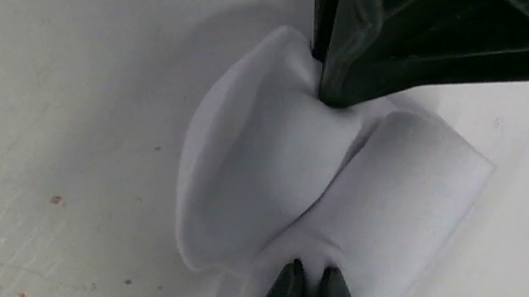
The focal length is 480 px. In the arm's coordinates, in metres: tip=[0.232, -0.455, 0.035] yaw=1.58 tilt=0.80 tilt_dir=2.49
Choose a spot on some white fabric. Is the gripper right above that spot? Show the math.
White fabric: at (362, 189)
Where the gripper would land: (282, 253)
Gap right in the picture ≈ 0.015 m
Gap up in the picture ≈ 0.028 m
Picture right, in the arm's axes = (cos(yaw), sin(yaw)) = (cos(1.58), sin(1.58)) = (-0.009, 1.000)
Picture up, in the arm's axes = (-sin(yaw), cos(yaw)) = (-1.000, -0.009)
Move = gap right · picture right + gap up · picture up = 0.015 · (-0.009, 1.000) + 0.028 · (-1.000, -0.009) = (-0.028, 0.015) m
Target = tip + move = (0.232, -0.455) + (-0.028, 0.015) = (0.204, -0.440) m
Length of the move = √((-0.028)² + 0.015²) = 0.032 m
Lined up (within 0.02 m)? 0.032 ≥ 0.02, so no
